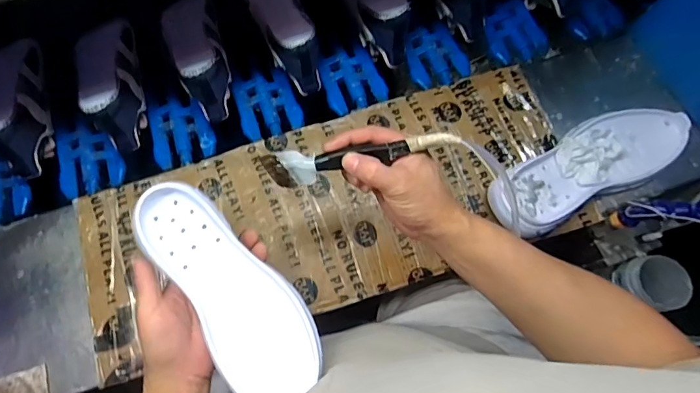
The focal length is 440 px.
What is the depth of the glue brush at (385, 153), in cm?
40.5
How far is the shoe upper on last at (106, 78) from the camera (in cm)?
64.9
